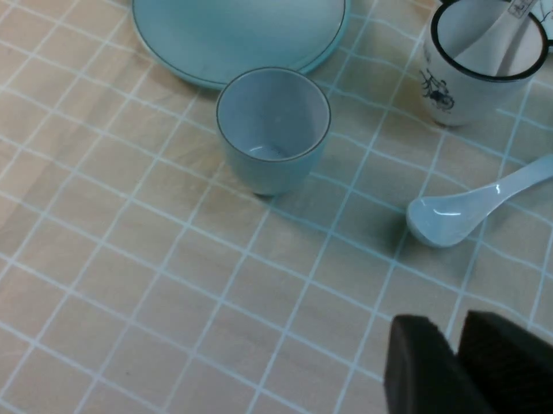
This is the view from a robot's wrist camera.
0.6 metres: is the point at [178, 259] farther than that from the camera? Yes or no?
No.
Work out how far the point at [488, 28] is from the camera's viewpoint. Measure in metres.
0.386 metres.
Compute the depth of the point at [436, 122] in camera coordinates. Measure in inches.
16.6 inches.
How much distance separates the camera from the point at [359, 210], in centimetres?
38.7 centimetres.
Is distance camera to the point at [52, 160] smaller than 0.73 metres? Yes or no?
Yes.
